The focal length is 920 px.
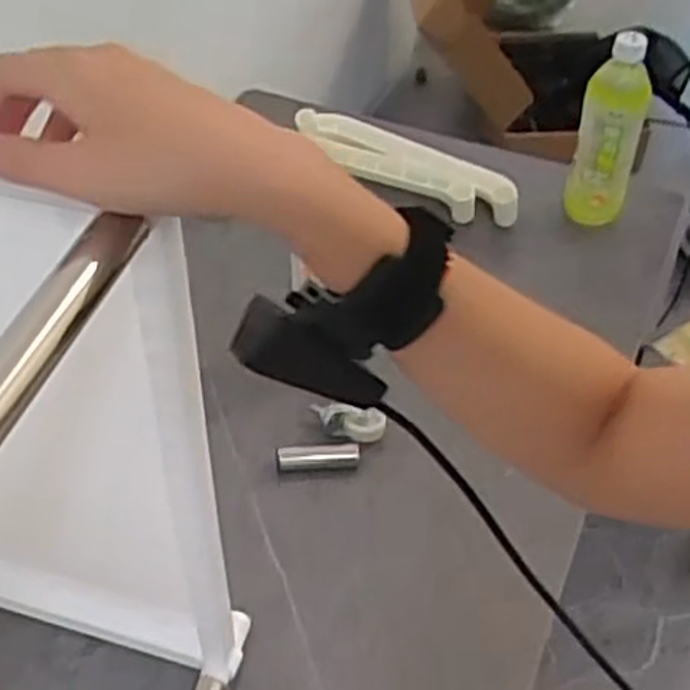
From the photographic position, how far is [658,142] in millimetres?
1874

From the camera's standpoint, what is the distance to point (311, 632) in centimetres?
71.9

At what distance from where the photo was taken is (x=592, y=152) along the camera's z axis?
1.033 meters

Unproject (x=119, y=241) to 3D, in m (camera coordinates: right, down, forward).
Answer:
(-0.090, -0.041, 0.363)

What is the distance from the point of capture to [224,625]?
686 millimetres

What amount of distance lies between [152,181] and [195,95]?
0.139 feet

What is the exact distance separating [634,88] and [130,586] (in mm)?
728

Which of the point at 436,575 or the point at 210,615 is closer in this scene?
the point at 210,615

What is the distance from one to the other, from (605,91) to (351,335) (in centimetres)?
72.3

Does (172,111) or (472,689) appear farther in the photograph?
(472,689)

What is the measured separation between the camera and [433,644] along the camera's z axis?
0.713 meters

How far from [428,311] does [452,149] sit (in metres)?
0.824

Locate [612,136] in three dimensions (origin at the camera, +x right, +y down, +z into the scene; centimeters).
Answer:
(29.0, -22.6, 100.9)

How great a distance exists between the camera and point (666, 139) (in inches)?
73.74

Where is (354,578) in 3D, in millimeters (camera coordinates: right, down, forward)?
(7, 190, 751)

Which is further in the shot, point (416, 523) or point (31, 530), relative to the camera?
point (416, 523)

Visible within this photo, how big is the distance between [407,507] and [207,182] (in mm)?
503

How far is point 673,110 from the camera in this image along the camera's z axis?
1766 mm

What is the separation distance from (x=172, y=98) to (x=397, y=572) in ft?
1.663

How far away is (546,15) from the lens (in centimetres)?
217.5

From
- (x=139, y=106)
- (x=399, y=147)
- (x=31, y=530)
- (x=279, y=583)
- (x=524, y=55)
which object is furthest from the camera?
(x=524, y=55)

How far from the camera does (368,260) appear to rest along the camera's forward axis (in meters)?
0.372

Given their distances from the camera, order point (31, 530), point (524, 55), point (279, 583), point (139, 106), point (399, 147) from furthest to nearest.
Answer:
point (524, 55)
point (399, 147)
point (279, 583)
point (31, 530)
point (139, 106)
